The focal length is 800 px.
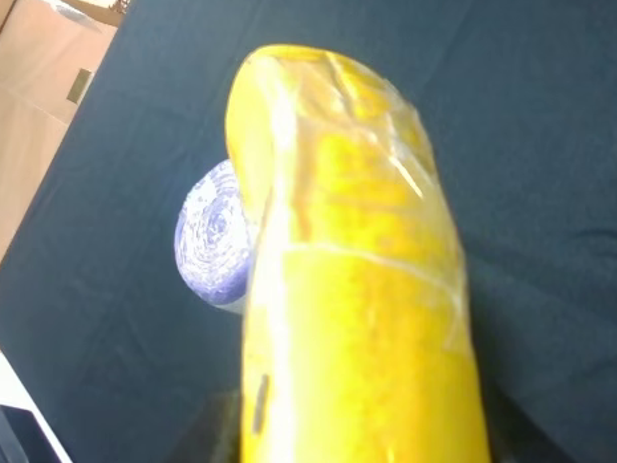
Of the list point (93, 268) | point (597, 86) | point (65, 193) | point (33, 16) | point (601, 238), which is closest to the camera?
point (601, 238)

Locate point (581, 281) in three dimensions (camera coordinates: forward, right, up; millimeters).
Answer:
(337, 115, -21)

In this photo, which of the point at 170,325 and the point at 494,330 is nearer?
the point at 494,330

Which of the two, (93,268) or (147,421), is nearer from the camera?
(147,421)

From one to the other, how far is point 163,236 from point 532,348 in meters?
0.329

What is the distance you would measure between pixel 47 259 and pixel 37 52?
2.869m

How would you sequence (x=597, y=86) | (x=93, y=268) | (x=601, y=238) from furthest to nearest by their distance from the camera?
1. (x=93, y=268)
2. (x=597, y=86)
3. (x=601, y=238)

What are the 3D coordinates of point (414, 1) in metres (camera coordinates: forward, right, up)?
(0.478, 0.064, 0.138)

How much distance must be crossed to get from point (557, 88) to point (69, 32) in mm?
3077

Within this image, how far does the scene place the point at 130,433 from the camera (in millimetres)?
535

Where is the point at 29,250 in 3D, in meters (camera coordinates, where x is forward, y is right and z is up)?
(0.749, -0.257, -0.017)

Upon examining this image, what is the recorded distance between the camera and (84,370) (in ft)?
1.982

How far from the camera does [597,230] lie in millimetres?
340

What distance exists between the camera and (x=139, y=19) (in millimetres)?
769

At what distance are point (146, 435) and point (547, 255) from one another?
11.59 inches

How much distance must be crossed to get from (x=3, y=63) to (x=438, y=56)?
3497mm

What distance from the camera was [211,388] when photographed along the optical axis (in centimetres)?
49.3

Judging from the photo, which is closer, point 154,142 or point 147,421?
point 147,421

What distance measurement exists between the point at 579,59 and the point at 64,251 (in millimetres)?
479

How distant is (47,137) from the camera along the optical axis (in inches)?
115.83

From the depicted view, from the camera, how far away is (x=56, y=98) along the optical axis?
3.017 metres

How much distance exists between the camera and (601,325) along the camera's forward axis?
12.79 inches

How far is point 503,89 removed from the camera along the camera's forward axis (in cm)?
40.3
